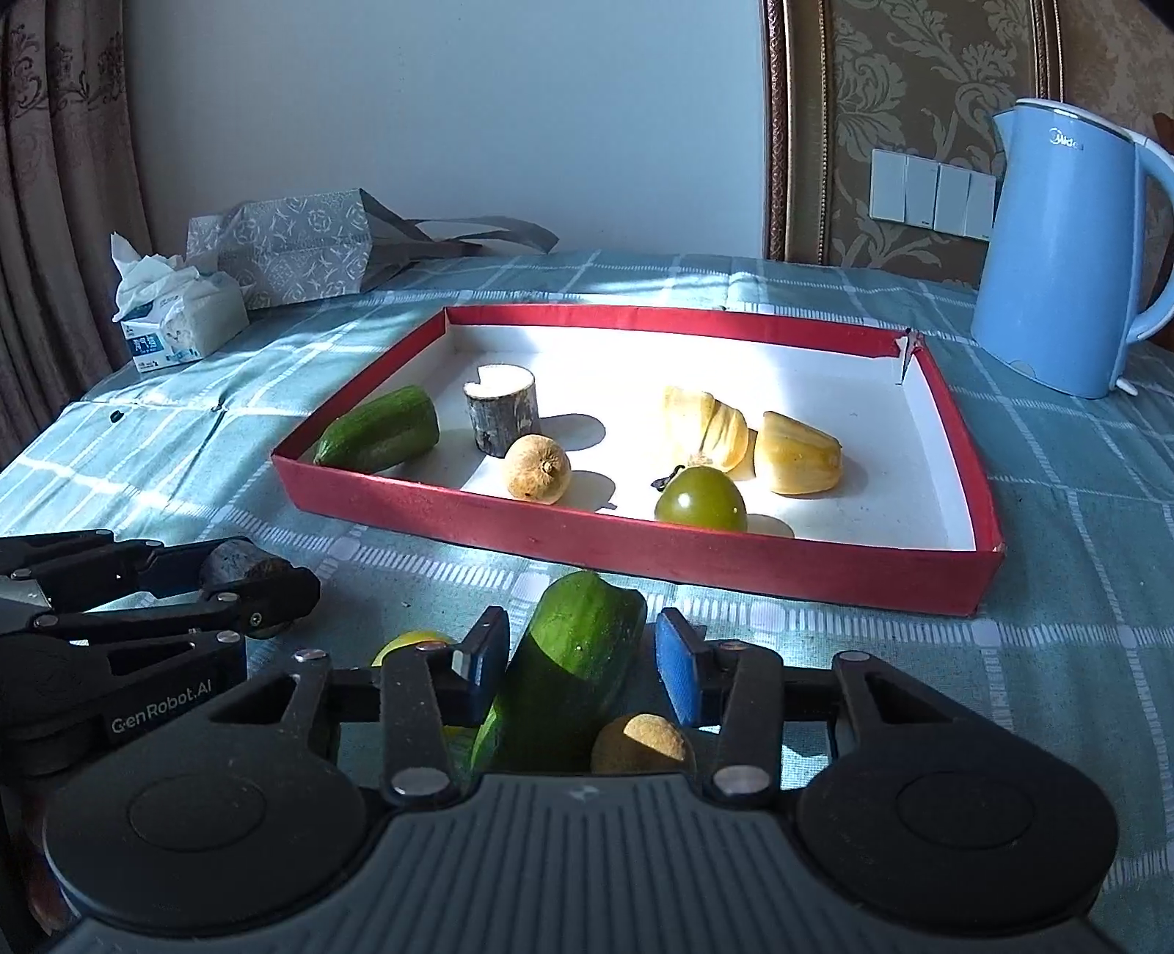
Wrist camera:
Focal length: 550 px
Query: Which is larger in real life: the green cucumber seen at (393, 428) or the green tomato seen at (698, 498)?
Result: The green cucumber
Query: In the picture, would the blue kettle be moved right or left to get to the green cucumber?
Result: Left
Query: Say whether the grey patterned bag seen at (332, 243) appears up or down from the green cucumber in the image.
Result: Up
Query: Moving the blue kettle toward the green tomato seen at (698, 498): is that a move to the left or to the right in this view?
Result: Left
